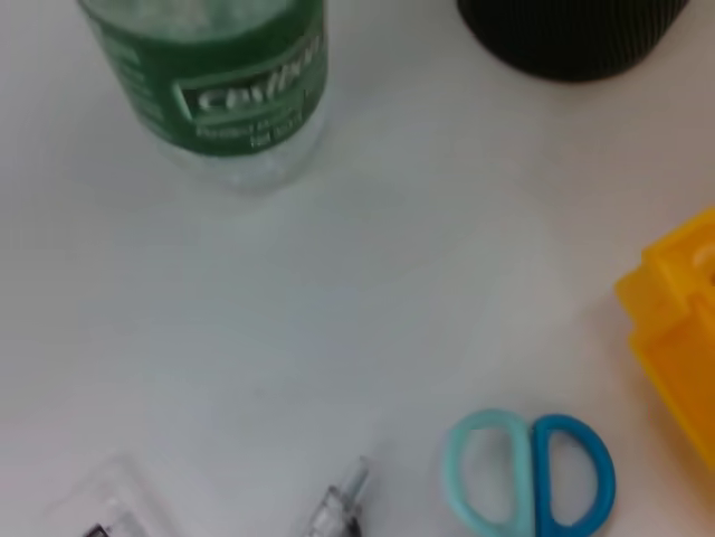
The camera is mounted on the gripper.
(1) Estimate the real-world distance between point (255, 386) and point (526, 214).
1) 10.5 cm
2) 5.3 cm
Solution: 1
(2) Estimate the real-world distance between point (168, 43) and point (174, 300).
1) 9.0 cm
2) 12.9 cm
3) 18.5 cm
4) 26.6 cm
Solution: 1
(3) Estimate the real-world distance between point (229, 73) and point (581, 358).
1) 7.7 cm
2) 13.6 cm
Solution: 2
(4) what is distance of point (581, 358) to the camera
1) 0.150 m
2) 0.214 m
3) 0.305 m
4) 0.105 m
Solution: 2
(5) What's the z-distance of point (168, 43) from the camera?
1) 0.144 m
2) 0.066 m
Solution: 1
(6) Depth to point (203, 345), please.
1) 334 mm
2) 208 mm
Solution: 2
